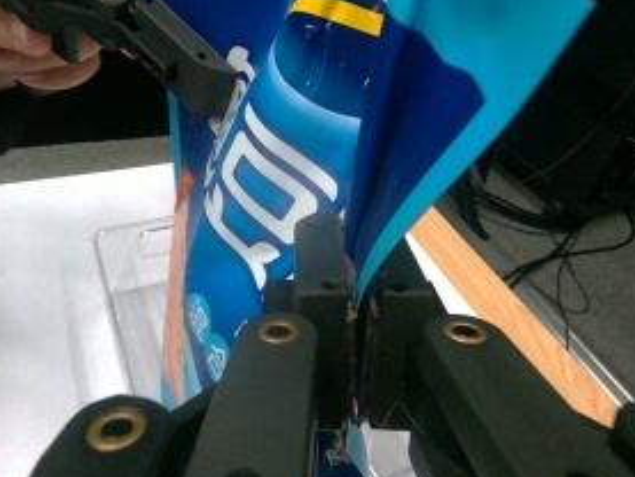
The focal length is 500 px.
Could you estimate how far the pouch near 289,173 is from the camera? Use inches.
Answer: Its depth is about 4.7 inches.
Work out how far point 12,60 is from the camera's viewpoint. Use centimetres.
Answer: It's 19.9 centimetres away.
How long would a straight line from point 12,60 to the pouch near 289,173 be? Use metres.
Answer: Approximately 0.156 metres.
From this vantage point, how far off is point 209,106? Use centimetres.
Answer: Approximately 16.3 centimetres.
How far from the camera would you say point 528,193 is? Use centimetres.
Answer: I'd say 173.8 centimetres.
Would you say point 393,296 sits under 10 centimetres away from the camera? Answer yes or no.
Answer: yes
